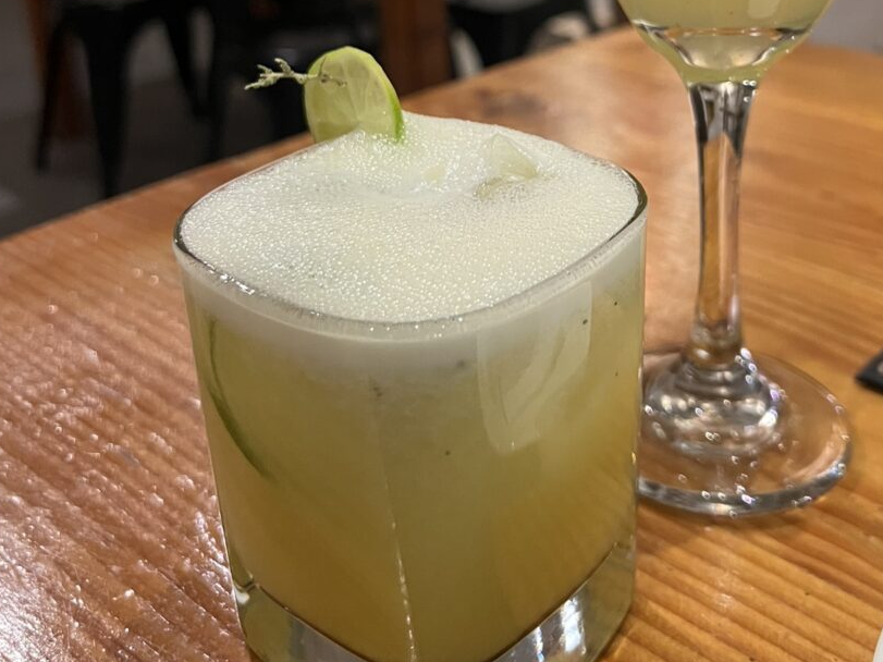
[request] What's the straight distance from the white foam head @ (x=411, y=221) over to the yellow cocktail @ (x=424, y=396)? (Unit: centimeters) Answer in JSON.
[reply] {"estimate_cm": 3.4}
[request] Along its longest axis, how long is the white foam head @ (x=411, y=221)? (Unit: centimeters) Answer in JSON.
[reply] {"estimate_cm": 8.0}
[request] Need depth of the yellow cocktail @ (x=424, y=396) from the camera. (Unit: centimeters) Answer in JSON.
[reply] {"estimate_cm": 29.1}
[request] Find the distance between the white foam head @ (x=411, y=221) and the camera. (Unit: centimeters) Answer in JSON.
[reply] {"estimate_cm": 31.0}
